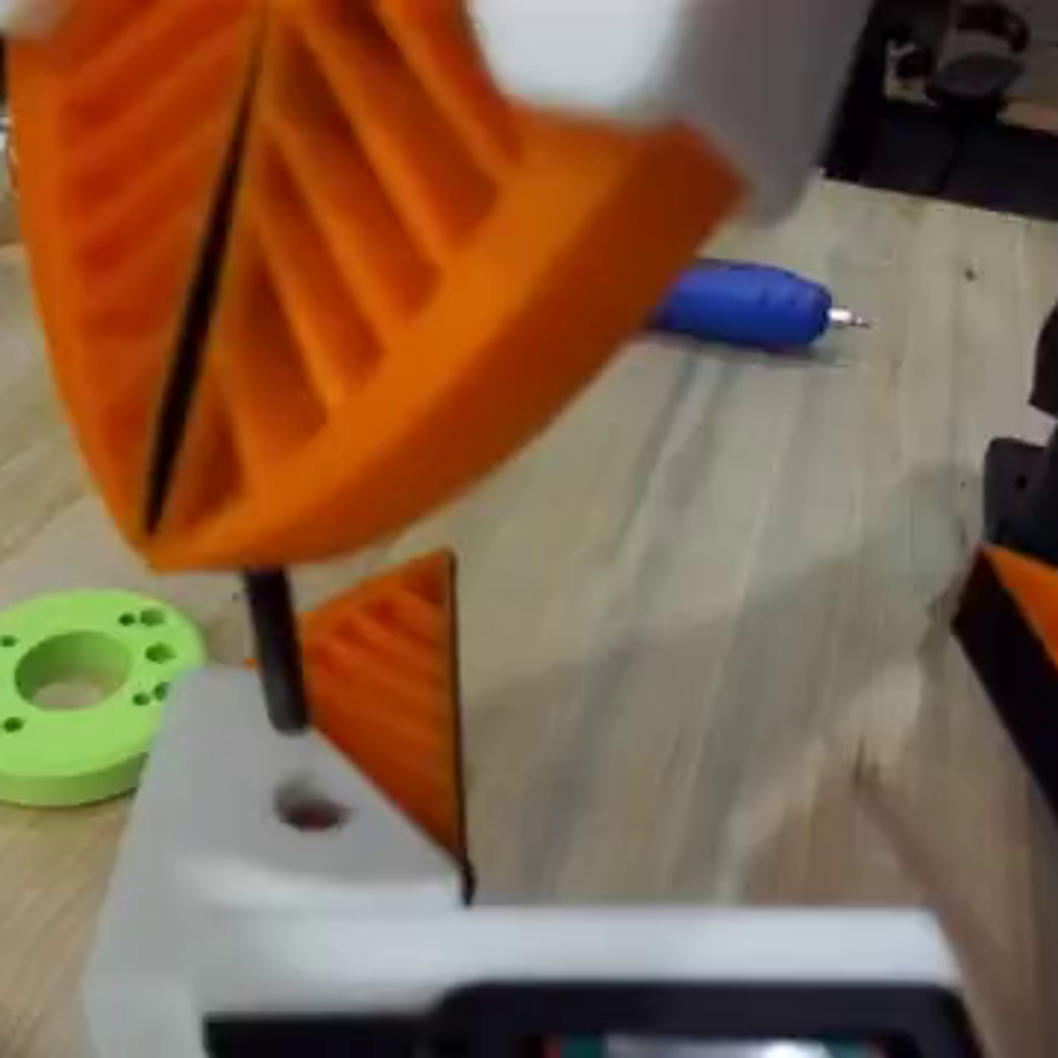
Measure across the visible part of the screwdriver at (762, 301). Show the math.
Real span ~ 4.4 cm
Edges: (756, 348), (767, 269)
Span in pixels = sqrt((767 - 756)**2 + (348 - 269)**2) = 80 px
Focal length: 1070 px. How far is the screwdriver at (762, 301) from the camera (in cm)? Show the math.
Depth = focal length * real span / span in pixels = 1070 * 4.4 / 80 = 58.9 cm
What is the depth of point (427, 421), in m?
0.102
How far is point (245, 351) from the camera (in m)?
0.115
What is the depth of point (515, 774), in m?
0.364
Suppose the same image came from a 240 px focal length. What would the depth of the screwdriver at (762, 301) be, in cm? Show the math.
Depth = focal length * real span / span in pixels = 240 * 4.4 / 80 = 13.2 cm
